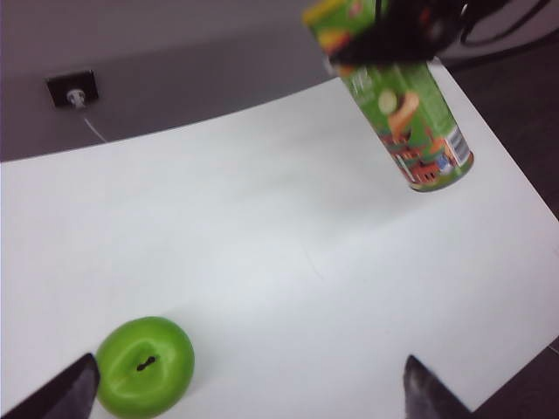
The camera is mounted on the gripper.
Question: fingertips to the can under 0.5 meters? Yes or no?
Answer: yes

Question: Along the approach direction, how far must the gripper still advance to reach the apple?
Answer: 0.154 meters more.

Question: To center the gripper on the apple, go left or right?
Answer: Left, I think.

